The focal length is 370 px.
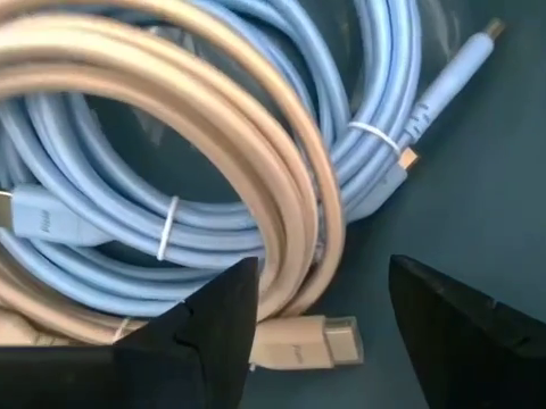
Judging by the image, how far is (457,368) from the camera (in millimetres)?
69

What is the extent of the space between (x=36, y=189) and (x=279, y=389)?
0.402ft

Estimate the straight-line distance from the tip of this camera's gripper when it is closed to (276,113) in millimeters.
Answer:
49

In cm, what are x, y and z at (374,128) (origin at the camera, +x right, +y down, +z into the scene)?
(3.6, -2.6, 12.7)

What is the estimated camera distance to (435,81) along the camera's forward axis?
134 mm

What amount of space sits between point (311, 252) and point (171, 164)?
68 mm

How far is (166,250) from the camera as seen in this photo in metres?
0.135

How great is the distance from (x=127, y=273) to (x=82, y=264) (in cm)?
1.8

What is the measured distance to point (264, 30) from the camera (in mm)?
134

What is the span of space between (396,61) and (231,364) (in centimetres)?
11.0

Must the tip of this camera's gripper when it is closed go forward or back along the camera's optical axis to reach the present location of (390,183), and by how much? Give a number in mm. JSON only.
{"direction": "forward", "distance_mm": 28}

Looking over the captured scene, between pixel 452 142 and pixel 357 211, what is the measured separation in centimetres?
4.5

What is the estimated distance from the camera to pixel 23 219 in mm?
133

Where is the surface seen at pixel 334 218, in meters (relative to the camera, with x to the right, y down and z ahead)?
(0.019, 0.004, 0.112)

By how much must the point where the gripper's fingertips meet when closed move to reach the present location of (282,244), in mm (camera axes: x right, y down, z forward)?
(-12, -7, 6)

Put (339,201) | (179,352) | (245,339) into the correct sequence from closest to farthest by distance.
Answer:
(179,352), (245,339), (339,201)

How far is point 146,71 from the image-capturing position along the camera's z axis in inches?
3.63

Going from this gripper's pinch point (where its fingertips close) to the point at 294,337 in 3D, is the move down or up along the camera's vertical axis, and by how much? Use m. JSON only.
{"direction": "down", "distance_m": 0.027}

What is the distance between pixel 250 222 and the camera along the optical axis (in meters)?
0.126

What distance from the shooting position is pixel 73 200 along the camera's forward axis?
12.0 cm

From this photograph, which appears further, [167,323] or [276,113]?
[276,113]

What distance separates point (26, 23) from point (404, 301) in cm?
11.8

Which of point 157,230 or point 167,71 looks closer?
point 167,71

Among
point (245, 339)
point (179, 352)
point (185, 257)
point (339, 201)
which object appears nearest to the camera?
point (179, 352)

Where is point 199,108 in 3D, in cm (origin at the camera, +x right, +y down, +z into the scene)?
(-1.9, -2.5, 9.5)

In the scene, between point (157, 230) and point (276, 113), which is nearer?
point (276, 113)

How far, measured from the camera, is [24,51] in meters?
0.094
